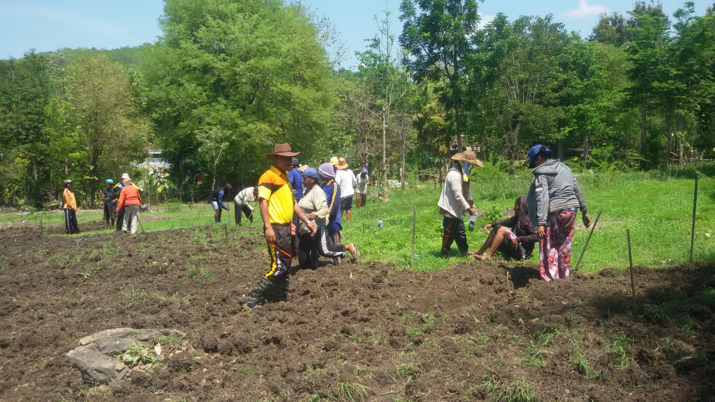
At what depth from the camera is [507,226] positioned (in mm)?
8188

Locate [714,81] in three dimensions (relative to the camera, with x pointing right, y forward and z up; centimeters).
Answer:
(1388, 2038, 466)

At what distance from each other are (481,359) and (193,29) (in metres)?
33.3

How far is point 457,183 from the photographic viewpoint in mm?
8008

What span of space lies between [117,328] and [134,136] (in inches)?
1080

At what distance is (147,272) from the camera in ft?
28.6

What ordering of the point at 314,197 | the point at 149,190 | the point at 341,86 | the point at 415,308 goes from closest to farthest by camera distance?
the point at 415,308 → the point at 314,197 → the point at 149,190 → the point at 341,86

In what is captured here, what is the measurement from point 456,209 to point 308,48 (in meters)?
29.6

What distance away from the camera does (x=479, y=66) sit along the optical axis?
19.1m

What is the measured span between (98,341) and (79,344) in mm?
432

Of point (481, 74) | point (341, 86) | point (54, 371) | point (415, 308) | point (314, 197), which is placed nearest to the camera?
point (54, 371)

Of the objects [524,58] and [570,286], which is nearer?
[570,286]

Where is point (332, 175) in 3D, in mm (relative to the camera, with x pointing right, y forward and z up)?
(-405, 8531, 414)

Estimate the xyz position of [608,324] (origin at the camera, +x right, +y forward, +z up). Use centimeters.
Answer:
(229, 479, -113)

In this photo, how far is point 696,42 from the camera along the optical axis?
20.0 metres

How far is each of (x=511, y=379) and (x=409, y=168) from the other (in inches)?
1438

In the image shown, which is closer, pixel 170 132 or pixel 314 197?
pixel 314 197

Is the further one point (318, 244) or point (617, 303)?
point (318, 244)

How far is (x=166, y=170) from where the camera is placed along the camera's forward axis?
3522 cm

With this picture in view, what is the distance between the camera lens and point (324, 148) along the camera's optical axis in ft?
125

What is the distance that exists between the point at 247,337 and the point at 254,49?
28.9m

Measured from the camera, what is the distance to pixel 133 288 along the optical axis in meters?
7.66

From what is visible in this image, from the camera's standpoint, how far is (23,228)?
17703 millimetres
